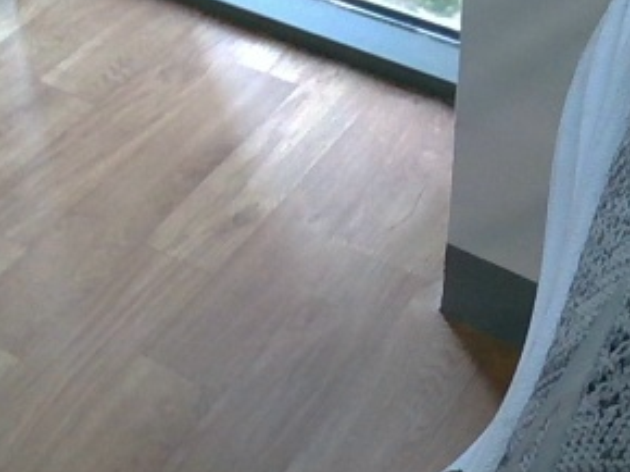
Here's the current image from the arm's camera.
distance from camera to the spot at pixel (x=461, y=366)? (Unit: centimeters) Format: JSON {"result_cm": 93.3}
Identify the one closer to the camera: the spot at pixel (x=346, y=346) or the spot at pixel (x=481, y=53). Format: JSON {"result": "spot at pixel (x=481, y=53)"}
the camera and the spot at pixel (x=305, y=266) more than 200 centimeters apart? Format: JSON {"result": false}
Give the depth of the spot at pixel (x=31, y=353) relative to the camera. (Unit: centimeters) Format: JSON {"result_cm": 100.5}
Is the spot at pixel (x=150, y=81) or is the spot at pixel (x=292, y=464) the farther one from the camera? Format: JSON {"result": "spot at pixel (x=150, y=81)"}
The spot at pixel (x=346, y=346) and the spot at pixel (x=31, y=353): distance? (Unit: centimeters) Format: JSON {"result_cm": 35.6}
